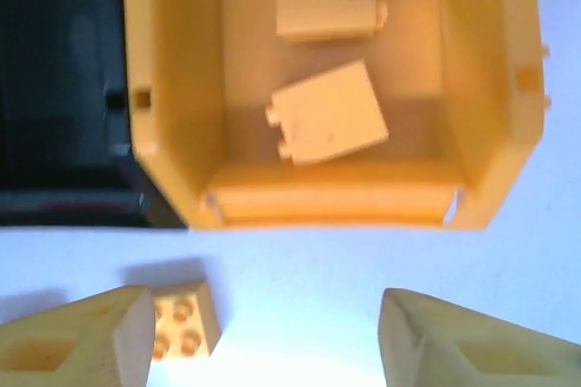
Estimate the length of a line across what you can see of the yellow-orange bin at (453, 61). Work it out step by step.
Actual size ≈ 12.3 cm
Edge pixels: (126, 45), (541, 45)
Size in pixels = 541 − 126 = 415 px
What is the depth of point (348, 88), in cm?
17.9
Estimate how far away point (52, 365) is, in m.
0.073
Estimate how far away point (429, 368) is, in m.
0.068
